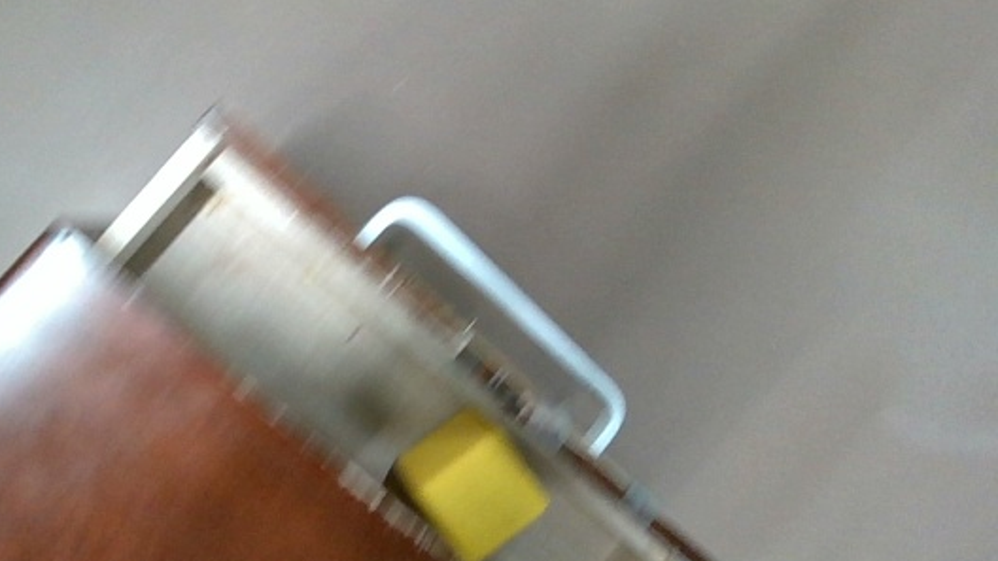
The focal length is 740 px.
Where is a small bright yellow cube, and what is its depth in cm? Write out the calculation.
Location: (465, 476)
Endpoints: (433, 433), (511, 535)
Apparent size = sqrt((511 - 433)^2 + (535 - 433)^2) = 128 px
Physical size: about 6.1 cm
Depth = focal length * physical size / apparent size = 740 * 6.1 / 128 = 35.3 cm
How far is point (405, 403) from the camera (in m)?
0.352
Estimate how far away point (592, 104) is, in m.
0.509
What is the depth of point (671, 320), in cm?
54.3
